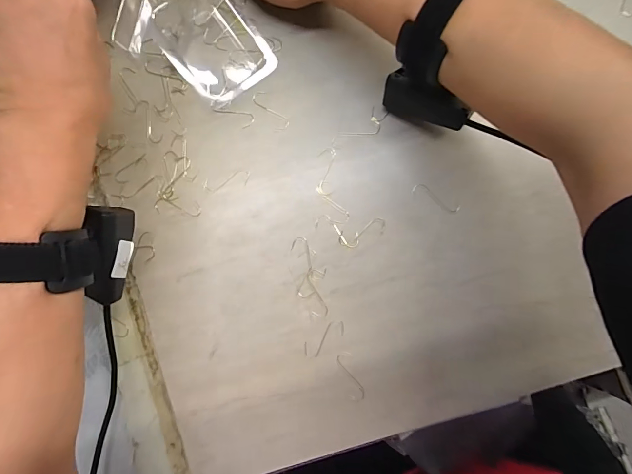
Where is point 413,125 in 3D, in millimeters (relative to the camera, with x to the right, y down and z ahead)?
(86, -98, 313)

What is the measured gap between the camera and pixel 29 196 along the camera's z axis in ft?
0.655

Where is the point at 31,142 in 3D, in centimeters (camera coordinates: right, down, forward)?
(-16.3, -5.4, 20.5)

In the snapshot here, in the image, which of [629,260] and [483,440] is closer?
[629,260]

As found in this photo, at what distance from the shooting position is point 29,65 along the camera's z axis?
204mm

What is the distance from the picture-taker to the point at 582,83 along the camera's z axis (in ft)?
0.571

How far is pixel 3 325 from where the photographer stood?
0.605 feet

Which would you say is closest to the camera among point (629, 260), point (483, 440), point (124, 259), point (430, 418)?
point (629, 260)

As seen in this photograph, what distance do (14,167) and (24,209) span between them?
2.5 centimetres

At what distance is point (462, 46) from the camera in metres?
0.207

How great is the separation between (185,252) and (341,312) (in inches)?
5.86

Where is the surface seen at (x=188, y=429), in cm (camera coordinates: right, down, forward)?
(-11.2, 17.0, 31.4)

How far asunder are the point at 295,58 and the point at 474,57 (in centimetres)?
17.2

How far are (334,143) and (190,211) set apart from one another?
0.142 m

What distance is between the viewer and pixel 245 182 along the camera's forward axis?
0.319 meters

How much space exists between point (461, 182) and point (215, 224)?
21.9 centimetres

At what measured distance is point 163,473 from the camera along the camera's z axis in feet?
1.031

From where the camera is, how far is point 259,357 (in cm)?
31.2

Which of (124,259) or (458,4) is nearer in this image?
(458,4)

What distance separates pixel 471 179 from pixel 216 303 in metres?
0.250

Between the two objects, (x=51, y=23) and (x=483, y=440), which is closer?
(x=51, y=23)

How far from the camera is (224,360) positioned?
0.314m

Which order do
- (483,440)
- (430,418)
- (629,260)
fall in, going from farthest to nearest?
(483,440) → (430,418) → (629,260)
